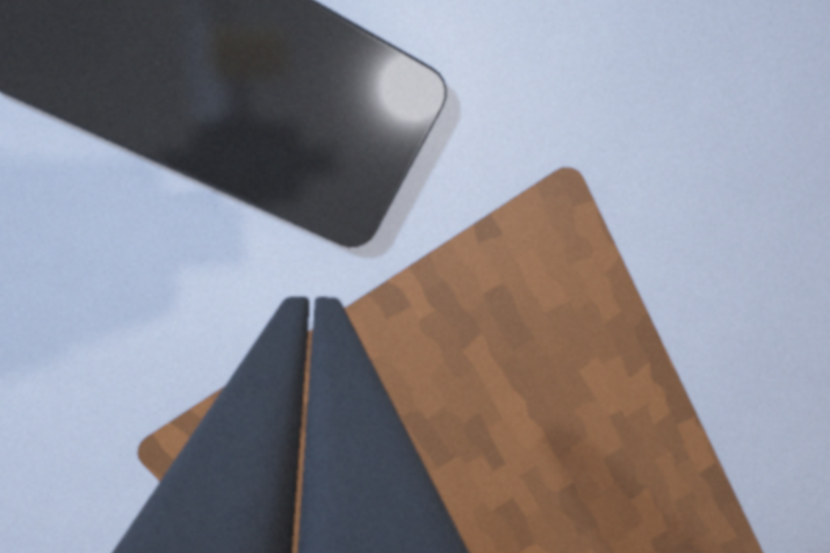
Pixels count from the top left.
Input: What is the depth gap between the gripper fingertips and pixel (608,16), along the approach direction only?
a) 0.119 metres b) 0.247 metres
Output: a)
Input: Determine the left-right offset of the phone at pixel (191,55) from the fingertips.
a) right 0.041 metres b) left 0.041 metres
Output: b)
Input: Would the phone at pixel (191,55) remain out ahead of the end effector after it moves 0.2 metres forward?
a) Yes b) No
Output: b)
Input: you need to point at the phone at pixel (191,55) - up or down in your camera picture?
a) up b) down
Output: a)
